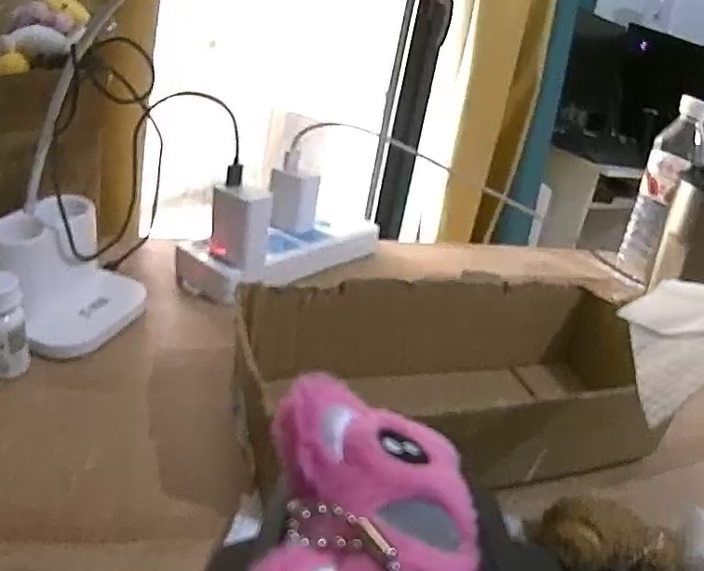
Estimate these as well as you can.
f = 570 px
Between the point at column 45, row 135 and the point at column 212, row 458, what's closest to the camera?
The point at column 212, row 458
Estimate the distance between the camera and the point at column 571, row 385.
0.394 meters
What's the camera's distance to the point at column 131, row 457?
0.277 meters
